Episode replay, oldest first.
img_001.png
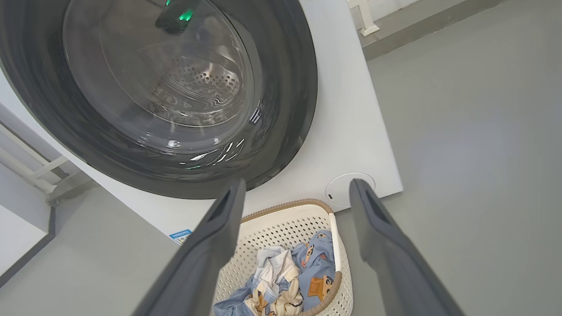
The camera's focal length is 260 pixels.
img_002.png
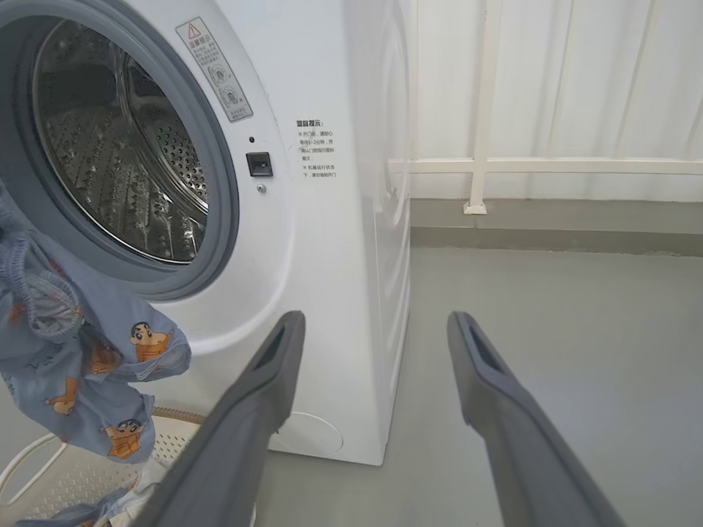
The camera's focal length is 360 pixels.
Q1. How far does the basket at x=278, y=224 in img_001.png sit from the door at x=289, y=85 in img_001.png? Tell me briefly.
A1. Somewhere around 32.3 centimeters.

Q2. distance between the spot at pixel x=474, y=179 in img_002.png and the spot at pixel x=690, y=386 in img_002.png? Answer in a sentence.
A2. They're about 70.8 centimeters apart.

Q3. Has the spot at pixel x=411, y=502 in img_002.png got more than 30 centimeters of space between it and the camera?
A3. Yes.

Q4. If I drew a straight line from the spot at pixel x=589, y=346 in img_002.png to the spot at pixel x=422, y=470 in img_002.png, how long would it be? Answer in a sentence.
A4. My estimate is 43.5 centimeters.

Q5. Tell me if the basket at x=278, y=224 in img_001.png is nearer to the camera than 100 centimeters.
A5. Yes.

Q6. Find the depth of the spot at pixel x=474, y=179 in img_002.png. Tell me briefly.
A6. Roughly 107.4 centimeters from the viewpoint.

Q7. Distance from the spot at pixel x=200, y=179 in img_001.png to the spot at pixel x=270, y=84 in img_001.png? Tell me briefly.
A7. roughly 23.0 centimeters

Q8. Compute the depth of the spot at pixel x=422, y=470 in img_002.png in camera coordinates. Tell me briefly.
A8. 52.0 centimeters or so.

